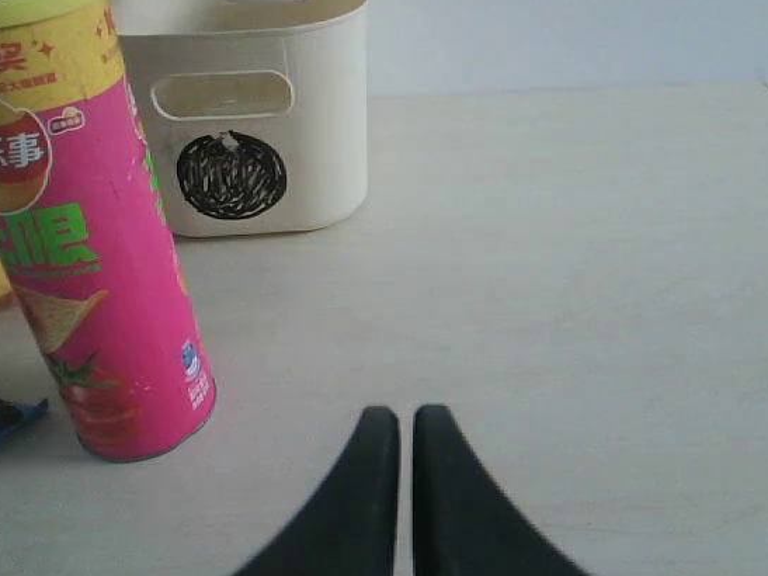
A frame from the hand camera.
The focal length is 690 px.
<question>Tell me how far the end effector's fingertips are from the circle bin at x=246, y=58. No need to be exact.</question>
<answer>roughly 32 cm</answer>
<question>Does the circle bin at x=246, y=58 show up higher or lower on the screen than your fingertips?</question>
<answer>higher</answer>
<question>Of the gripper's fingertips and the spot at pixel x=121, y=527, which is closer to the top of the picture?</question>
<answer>the gripper's fingertips</answer>
